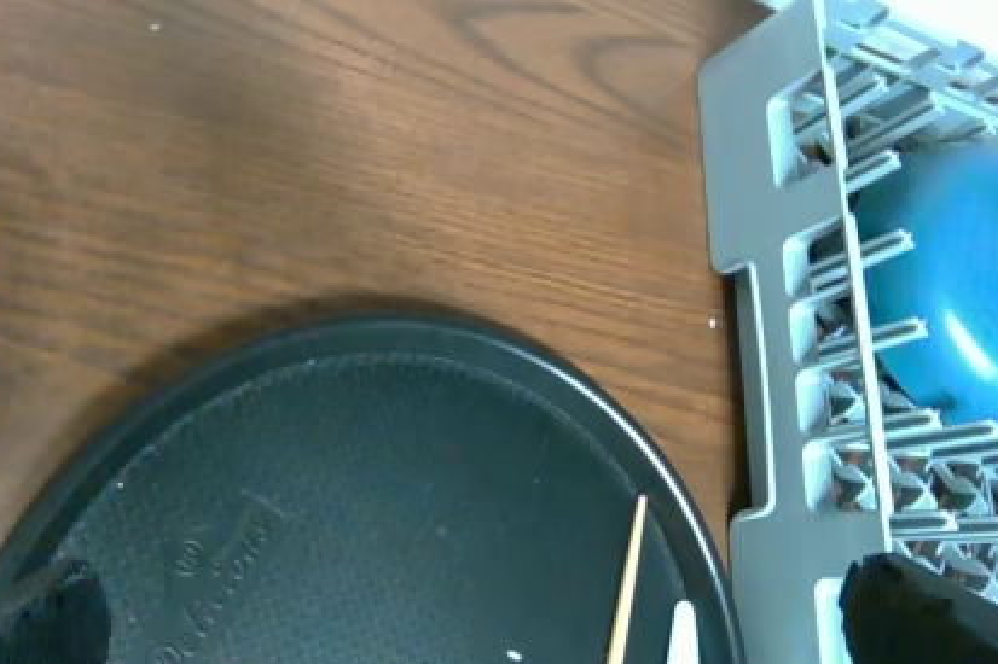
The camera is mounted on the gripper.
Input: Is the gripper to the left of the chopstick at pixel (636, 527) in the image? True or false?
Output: true
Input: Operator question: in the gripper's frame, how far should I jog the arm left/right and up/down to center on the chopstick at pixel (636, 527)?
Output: 8.5 cm to the right, then 21.5 cm down
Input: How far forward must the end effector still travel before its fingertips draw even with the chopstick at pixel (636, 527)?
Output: ~26.0 cm
